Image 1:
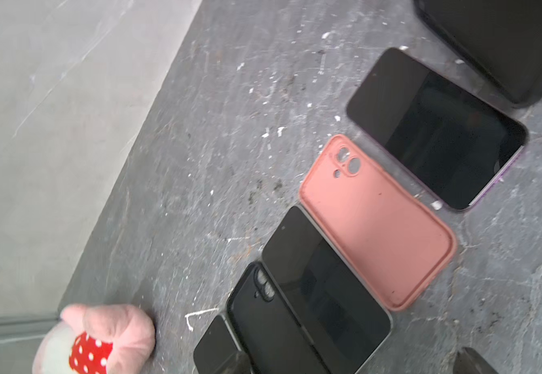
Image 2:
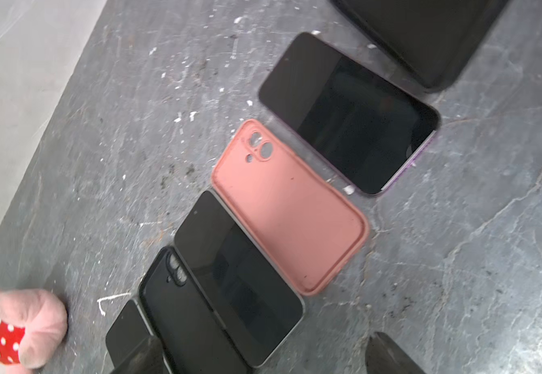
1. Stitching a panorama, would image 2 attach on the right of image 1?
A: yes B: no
A: yes
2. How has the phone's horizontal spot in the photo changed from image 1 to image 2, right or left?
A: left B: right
A: left
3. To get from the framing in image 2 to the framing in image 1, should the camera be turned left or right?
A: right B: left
B: left
